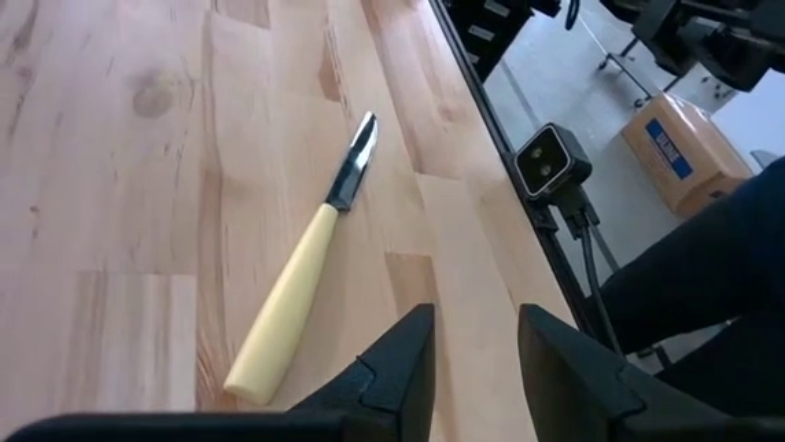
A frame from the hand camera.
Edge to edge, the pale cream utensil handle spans 0.02 meters.
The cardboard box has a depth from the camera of 2.40 meters.
